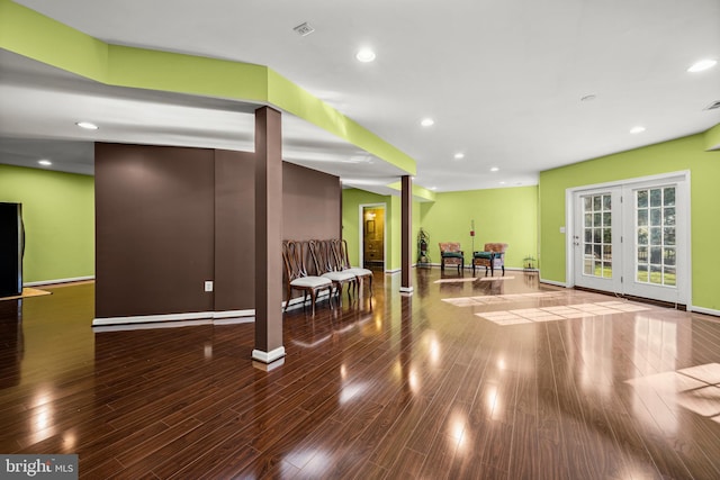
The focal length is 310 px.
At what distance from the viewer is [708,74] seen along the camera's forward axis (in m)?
2.96

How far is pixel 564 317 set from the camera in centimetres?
437

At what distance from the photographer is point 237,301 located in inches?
174

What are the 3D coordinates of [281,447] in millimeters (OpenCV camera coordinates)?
(-444, 1183, 1734)

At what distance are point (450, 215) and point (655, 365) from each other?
8.28 metres

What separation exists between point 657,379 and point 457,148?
4.17 metres

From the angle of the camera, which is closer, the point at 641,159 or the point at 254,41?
the point at 254,41

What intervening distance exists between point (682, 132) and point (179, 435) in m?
7.04

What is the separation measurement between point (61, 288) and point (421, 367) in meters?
7.68

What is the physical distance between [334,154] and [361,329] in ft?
8.33

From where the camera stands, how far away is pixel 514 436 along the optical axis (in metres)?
1.80

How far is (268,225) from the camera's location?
2.88m

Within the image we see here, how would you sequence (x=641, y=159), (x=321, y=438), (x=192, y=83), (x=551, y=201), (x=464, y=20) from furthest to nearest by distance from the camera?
1. (x=551, y=201)
2. (x=641, y=159)
3. (x=192, y=83)
4. (x=464, y=20)
5. (x=321, y=438)

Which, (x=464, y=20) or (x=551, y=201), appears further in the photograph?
(x=551, y=201)

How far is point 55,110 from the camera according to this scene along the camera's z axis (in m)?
2.96

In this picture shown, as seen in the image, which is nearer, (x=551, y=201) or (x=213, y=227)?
(x=213, y=227)

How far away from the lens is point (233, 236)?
441cm

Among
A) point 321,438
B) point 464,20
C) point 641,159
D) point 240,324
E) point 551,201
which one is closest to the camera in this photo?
point 321,438

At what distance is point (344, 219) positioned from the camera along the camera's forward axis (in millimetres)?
9867

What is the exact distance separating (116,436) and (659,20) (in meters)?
4.57

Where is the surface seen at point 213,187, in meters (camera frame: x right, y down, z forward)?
(-2.09, -0.75, 4.34)

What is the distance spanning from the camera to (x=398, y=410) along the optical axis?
208 centimetres

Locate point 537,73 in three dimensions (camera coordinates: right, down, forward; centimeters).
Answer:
(170, -160, 293)
